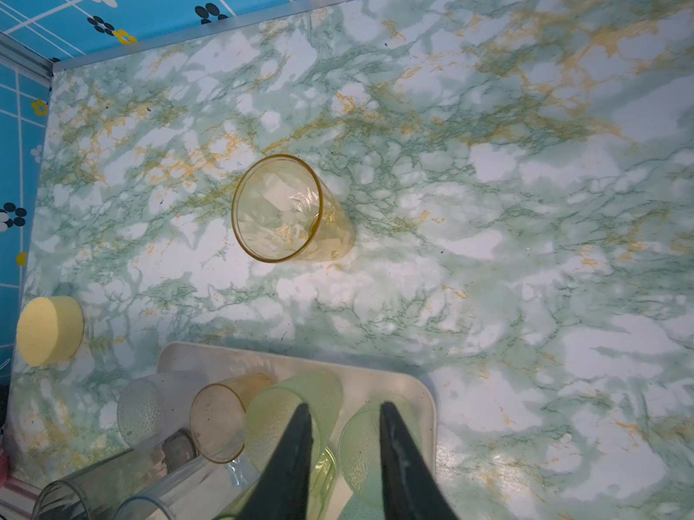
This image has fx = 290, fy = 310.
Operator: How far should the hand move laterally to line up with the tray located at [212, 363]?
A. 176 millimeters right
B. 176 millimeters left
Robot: B
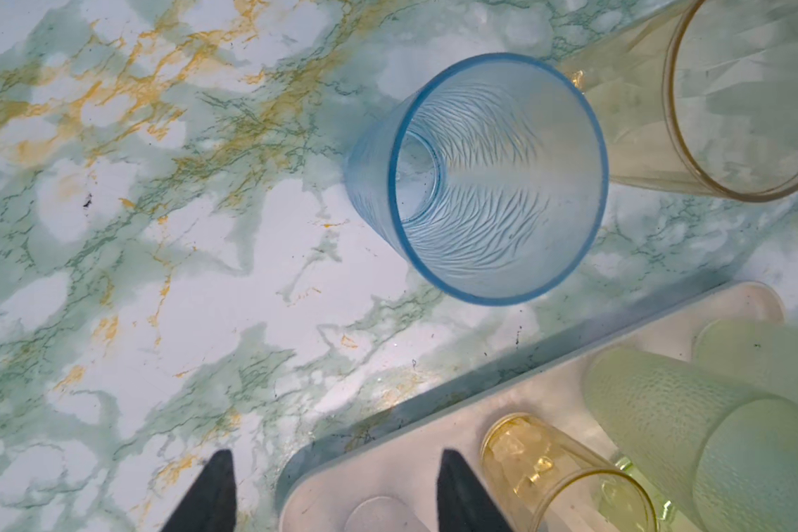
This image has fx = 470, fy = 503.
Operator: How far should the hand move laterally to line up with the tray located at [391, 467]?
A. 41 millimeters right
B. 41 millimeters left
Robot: A
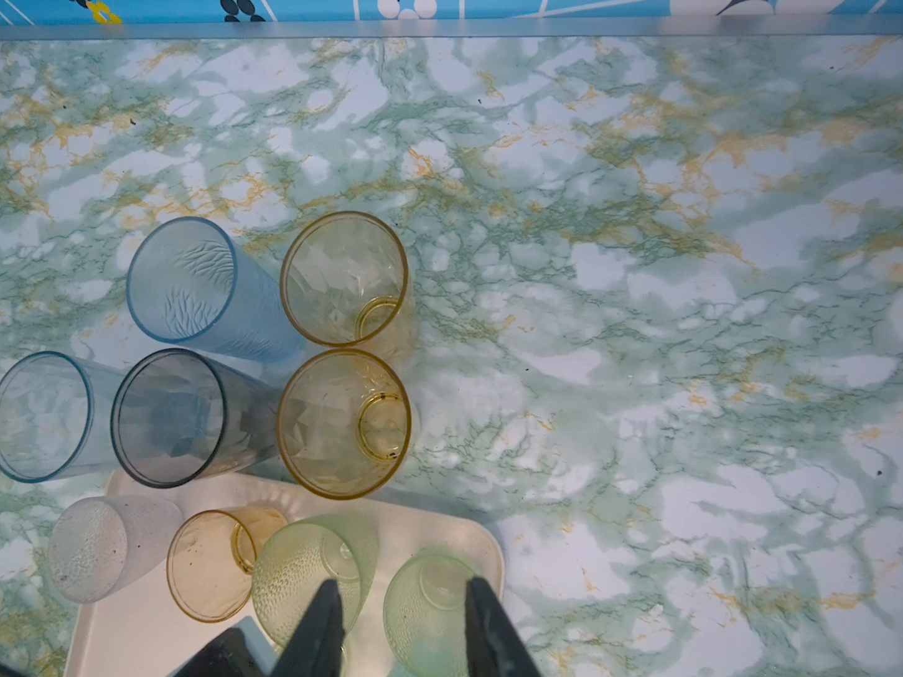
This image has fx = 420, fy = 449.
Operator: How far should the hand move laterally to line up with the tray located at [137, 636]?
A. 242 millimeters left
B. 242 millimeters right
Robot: A
